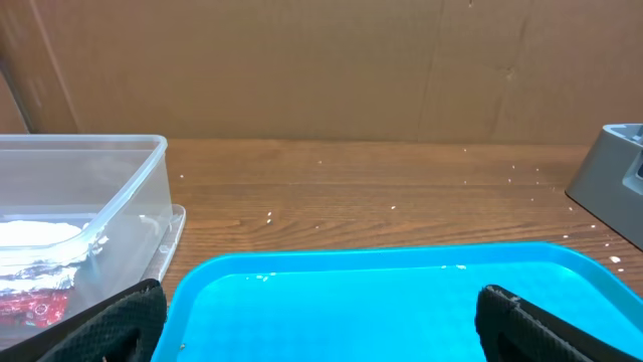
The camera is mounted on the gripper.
Along the camera's viewing axis, the surface at (35, 37) is 53.6 centimeters out.
Along the camera's viewing axis, the surface at (513, 313) is 7.8 centimeters out.
Along the camera's viewing axis, the surface at (461, 124) is 61.1 centimeters out.
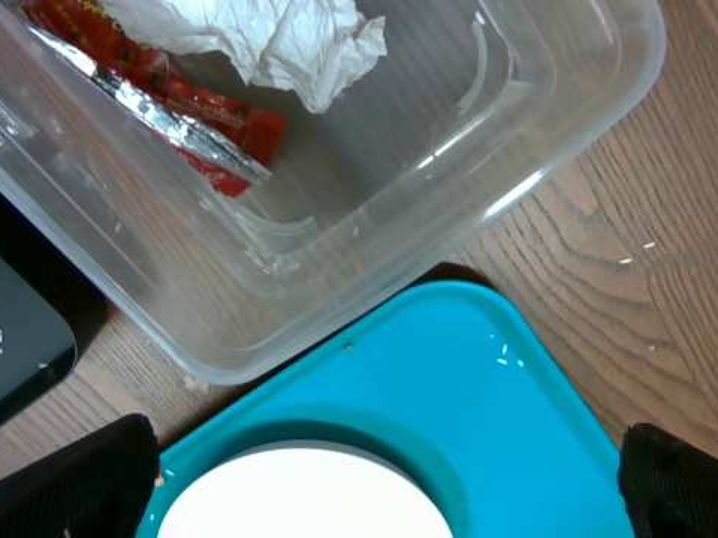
Along the camera's viewing axis, the surface at (11, 381) is 29.3 centimeters out.
Along the camera's viewing axis, the surface at (346, 362) is 28.0 centimeters out.
Along the camera's viewing axis, the surface at (620, 502) is 30.6 centimeters out.
